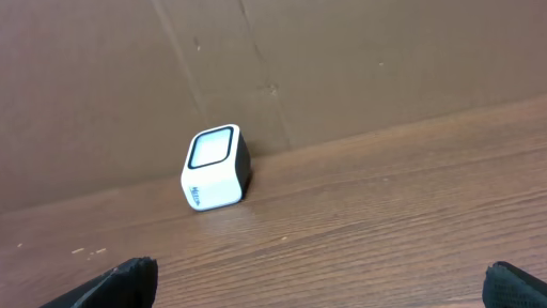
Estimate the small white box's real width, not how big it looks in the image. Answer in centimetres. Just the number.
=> 11.7
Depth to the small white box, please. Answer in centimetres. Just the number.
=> 52.6
